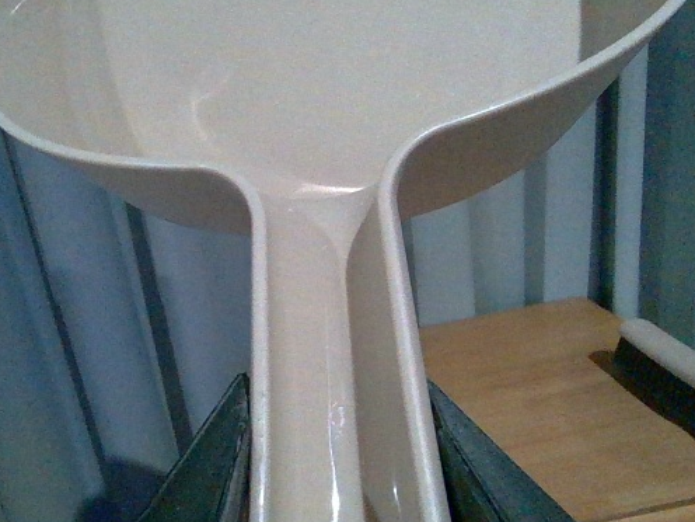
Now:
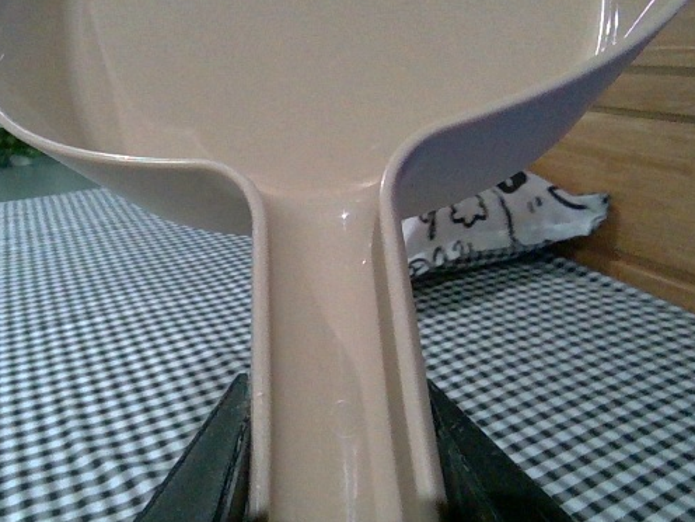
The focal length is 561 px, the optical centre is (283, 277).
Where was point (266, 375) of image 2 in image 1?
moved
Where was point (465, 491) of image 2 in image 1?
on the gripper
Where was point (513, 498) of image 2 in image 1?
on the gripper
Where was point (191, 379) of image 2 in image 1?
hidden
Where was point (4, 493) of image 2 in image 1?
on the gripper
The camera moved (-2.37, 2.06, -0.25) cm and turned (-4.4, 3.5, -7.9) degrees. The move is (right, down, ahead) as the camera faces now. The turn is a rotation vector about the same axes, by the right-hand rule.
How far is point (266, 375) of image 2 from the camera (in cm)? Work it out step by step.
Same point in image 1: it moved, so can't triangulate
Depth ≈ 8.8 cm
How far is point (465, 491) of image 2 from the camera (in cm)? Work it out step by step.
Same point in image 1: it moves with the camera, so can't triangulate
Depth ≈ 7.3 cm
